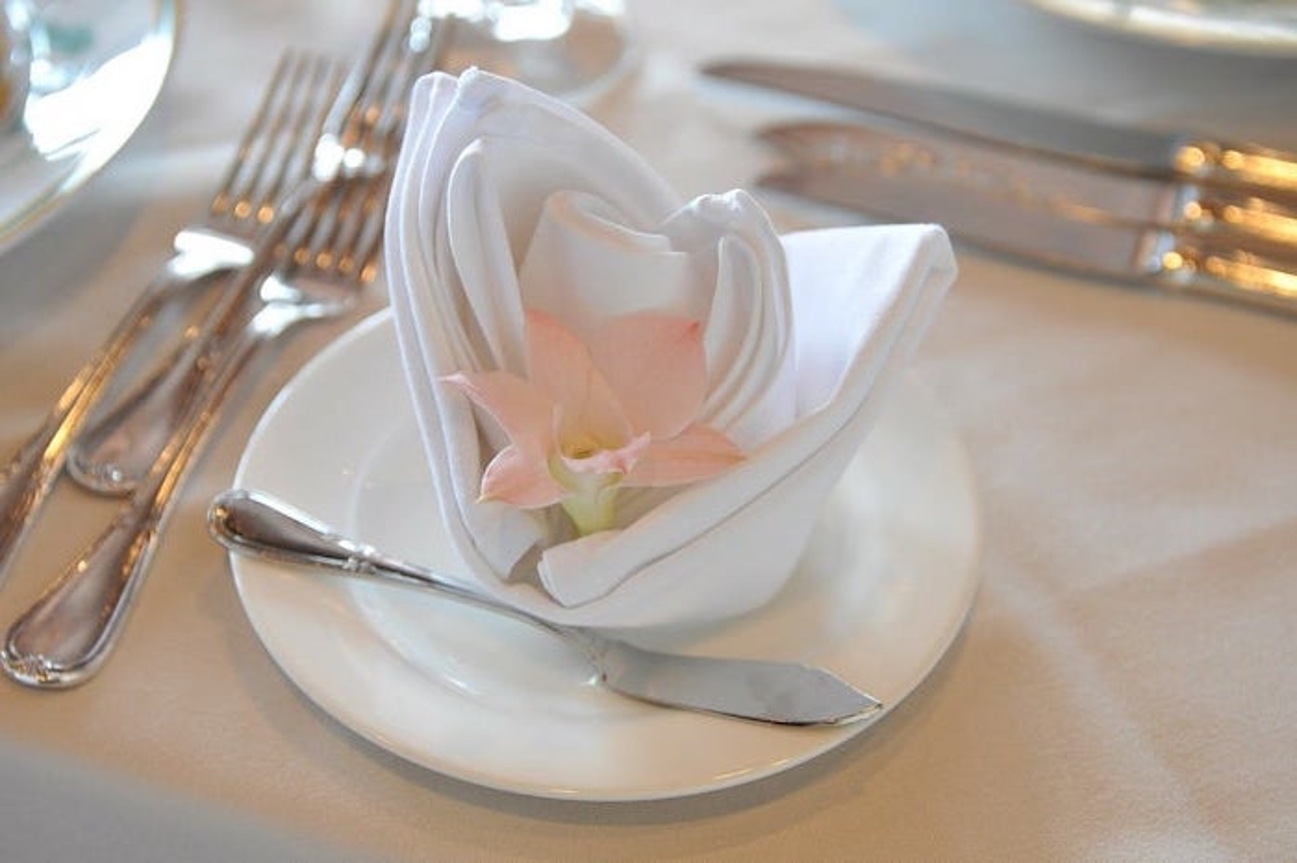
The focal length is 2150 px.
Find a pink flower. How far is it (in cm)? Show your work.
Position in the image: (601, 413)
Edge pixels: (486, 469), (705, 387)
Size in the image = √((705 − 486)² + (469 − 387)²) = 234 px
True size ≈ 4.9 cm
Distance from the camera = focal length × true size ÷ size in the image = 2150 × 4.9 ÷ 234 = 45.0 cm
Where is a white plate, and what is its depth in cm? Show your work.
Position in the image: (538, 680)
Edge pixels: (238, 580), (960, 625)
Size in the image = √((960 − 238)² + (625 − 580)²) = 723 px
True size ≈ 16.5 cm
Distance from the camera = focal length × true size ÷ size in the image = 2150 × 16.5 ÷ 723 = 49.1 cm
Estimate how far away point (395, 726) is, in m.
0.465
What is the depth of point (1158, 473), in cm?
56.4
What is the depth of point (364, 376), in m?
0.553
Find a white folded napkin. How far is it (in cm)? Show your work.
Position in the image: (597, 265)
Edge pixels: (402, 149), (819, 504)
Size in the image = √((819 − 402)² + (504 − 149)²) = 548 px
True size ≈ 12.0 cm
Distance from the camera = focal length × true size ÷ size in the image = 2150 × 12.0 ÷ 548 = 47.1 cm
